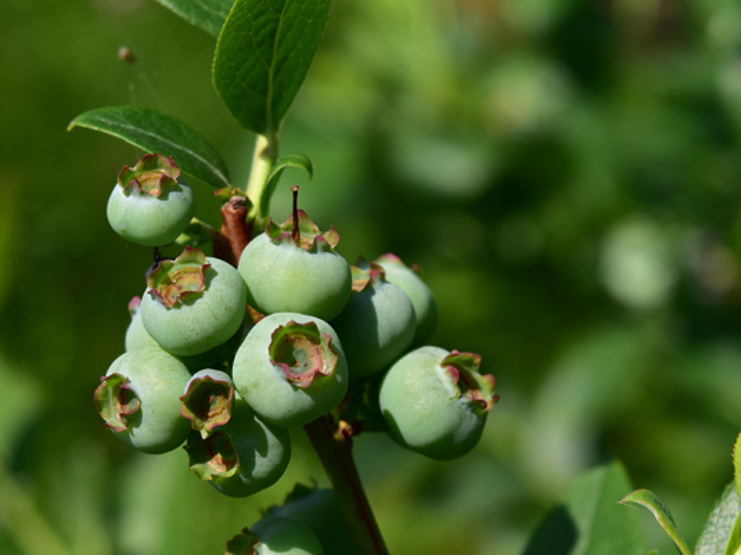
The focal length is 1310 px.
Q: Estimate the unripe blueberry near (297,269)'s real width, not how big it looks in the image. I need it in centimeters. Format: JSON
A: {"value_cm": 1.2}
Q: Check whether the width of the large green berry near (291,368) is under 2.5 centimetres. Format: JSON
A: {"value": true}
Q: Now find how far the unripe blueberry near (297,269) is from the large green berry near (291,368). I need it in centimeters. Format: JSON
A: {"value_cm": 1.1}
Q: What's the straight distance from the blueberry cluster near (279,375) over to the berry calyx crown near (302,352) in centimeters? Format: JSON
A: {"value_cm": 0.4}
